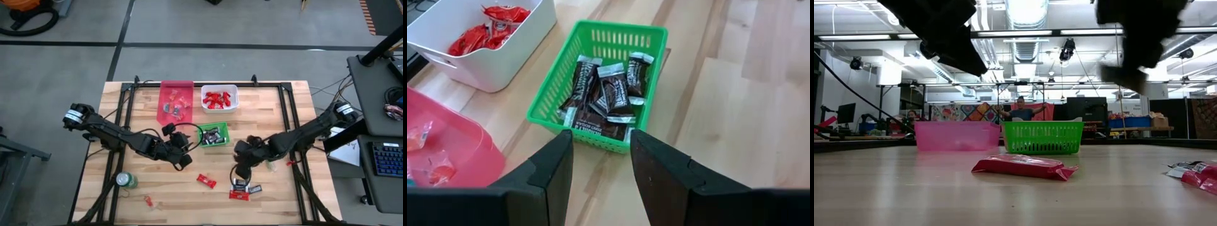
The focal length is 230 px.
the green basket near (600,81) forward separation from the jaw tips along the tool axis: 17.1 cm
